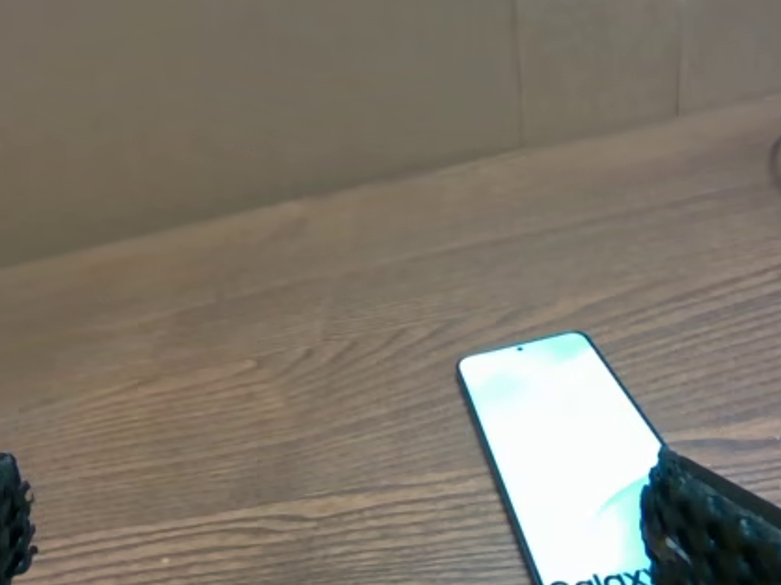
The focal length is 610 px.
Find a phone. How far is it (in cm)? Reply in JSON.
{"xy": [571, 440], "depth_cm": 28.2}
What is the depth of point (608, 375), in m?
0.31
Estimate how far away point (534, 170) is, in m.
0.55
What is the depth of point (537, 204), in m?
0.50
